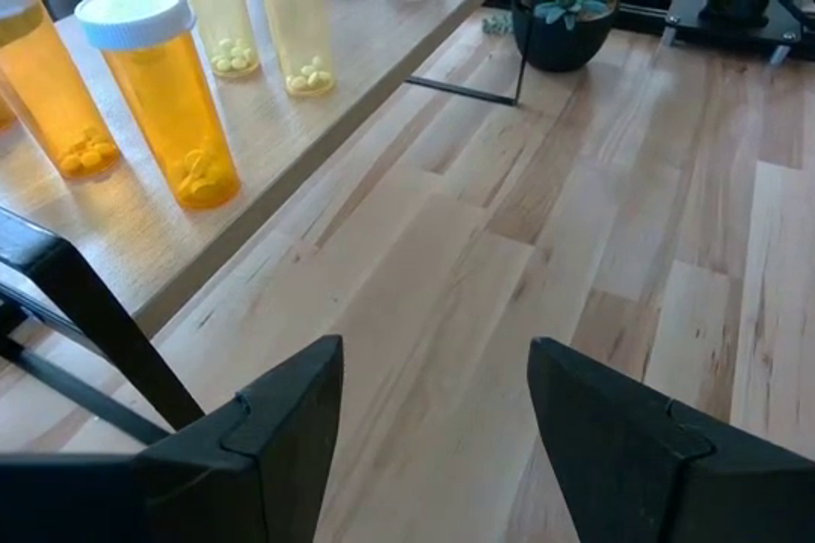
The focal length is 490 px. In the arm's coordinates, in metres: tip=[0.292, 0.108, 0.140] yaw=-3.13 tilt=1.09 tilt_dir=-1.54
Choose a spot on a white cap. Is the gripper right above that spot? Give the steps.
White cap: at (127, 24)
Where the gripper would land: below the image
Error right in the image ≈ -0.082 m
Error up in the image ≈ 0.078 m
Image right, in the arm's axes = (cos(yaw), sin(yaw)) = (cos(-3.13), sin(-3.13)) = (-1.000, -0.012)
Image up, in the arm's axes = (-sin(yaw), cos(yaw)) = (0.012, -1.000)
Move = error right × image right + error up × image up = -0.082 × (-1.000, -0.012) + 0.078 × (0.012, -1.000) = (0.083, -0.077) m
New position = tip + move = (0.292, 0.108) + (0.083, -0.077) = (0.375, 0.031) m
Distance to move = √(0.083² + (-0.077)²) = 0.113 m
Lined up (within 0.02 m)? 0.113 ≥ 0.02, so no
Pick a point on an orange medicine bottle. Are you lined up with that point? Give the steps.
Orange medicine bottle: at (6, 27)
Where the gripper would land: below the image
Error right in the image ≈ -0.129 m
Error up in the image ≈ 0.097 m
Image right, in the arm's axes = (cos(yaw), sin(yaw)) = (cos(-3.13), sin(-3.13)) = (-1.000, -0.012)
Image up, in the arm's axes = (-sin(yaw), cos(yaw)) = (0.012, -1.000)
Move = error right × image right + error up × image up = -0.129 × (-1.000, -0.012) + 0.097 × (0.012, -1.000) = (0.130, -0.095) m
New position = tip + move = (0.292, 0.108) + (0.130, -0.095) = (0.422, 0.013) m
Distance to move = √(0.130² + (-0.095)²) = 0.161 m
Lined up (within 0.02 m)? 0.161 ≥ 0.02, so no
